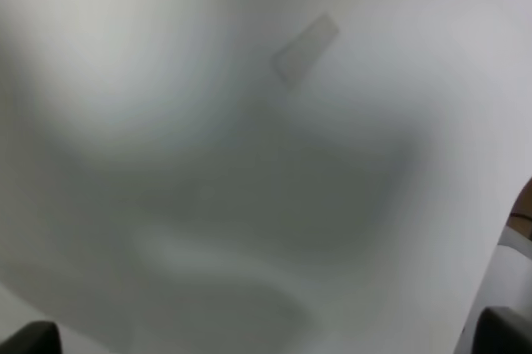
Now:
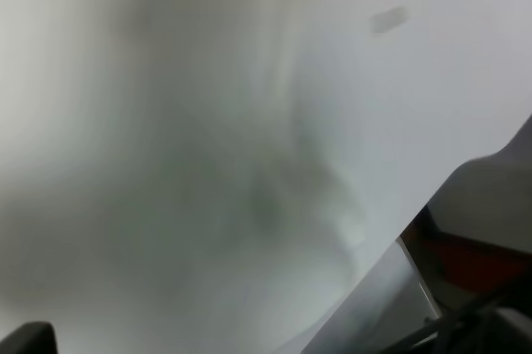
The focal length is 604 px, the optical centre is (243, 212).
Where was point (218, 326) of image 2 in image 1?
out of view
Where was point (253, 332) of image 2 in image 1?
out of view
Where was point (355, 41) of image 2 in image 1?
out of view
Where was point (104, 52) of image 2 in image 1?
out of view
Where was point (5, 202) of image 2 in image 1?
out of view
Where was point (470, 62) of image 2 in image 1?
out of view
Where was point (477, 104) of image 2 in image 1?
out of view
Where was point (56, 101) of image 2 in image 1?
out of view
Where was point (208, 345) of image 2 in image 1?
out of view
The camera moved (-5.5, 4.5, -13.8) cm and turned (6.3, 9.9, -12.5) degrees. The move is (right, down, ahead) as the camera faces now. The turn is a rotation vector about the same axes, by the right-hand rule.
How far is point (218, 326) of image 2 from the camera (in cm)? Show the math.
Match in image 1: out of view, so can't triangulate
Estimated depth ≈ 31.1 cm
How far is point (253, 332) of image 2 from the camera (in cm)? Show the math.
Match in image 1: out of view, so can't triangulate
Estimated depth ≈ 32.6 cm
